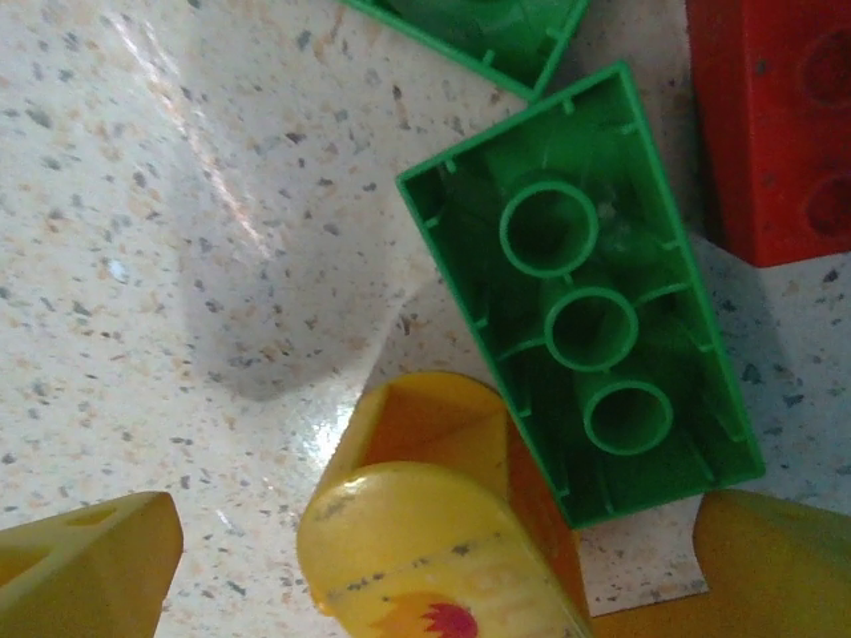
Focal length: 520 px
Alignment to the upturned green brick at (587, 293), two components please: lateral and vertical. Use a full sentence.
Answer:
Pointing the fingers straight at the upturned green brick at (587, 293) calls for a shift of 2.1cm right and 4.4cm up.
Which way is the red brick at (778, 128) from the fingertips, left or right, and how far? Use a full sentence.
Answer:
To be in line with the red brick at (778, 128), the fingertips should slide 4.2cm right.
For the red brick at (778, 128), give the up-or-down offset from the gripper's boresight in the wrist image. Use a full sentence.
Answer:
In the tool frame, the up-or-down offset from the tool line to the red brick at (778, 128) is 6.6cm up.
